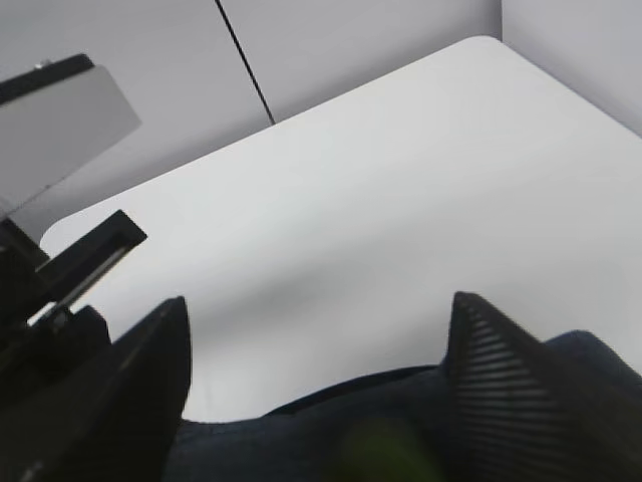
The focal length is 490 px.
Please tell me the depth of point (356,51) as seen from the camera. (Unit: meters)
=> 0.626m.
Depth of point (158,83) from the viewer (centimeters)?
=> 57.8cm.
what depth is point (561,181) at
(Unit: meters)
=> 0.450m.
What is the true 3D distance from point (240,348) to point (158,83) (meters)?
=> 0.332m.
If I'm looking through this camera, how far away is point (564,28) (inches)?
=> 20.2in.
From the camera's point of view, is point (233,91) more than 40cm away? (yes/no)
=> Yes.
